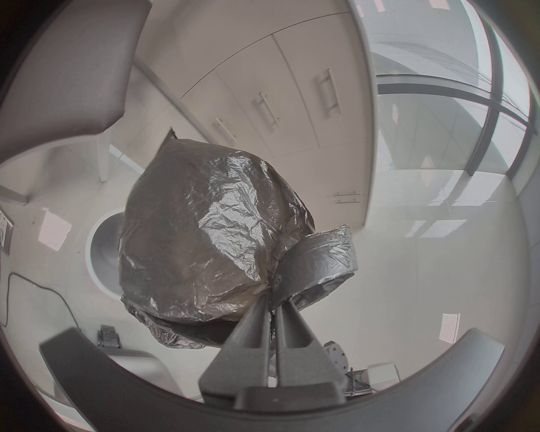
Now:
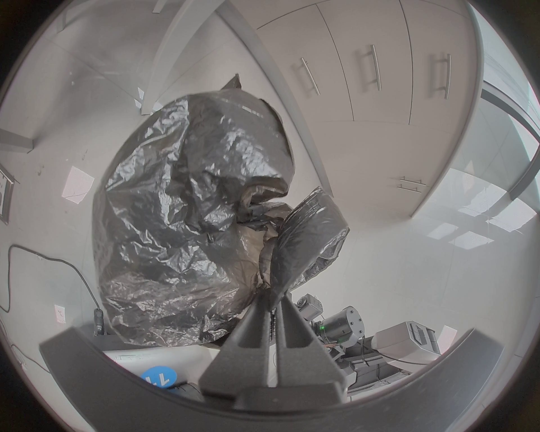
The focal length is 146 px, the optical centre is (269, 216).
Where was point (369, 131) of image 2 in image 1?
[290, 163]
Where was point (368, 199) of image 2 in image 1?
[319, 219]
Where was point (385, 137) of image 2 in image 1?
[304, 164]
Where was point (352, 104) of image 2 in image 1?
[266, 144]
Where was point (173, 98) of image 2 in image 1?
[123, 167]
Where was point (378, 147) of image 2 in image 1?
[303, 174]
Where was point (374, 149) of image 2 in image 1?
[301, 176]
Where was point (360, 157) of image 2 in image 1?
[293, 186]
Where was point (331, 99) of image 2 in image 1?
[250, 144]
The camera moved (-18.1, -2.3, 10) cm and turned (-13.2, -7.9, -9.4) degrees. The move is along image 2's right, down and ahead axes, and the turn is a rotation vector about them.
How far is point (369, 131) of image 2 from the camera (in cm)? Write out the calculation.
In image 1: (290, 163)
Lens distortion: too large to triangulate
Depth ~ 48.7 cm
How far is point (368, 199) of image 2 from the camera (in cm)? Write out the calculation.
In image 1: (319, 219)
Lens distortion: too large to triangulate
Depth ~ 97.1 cm
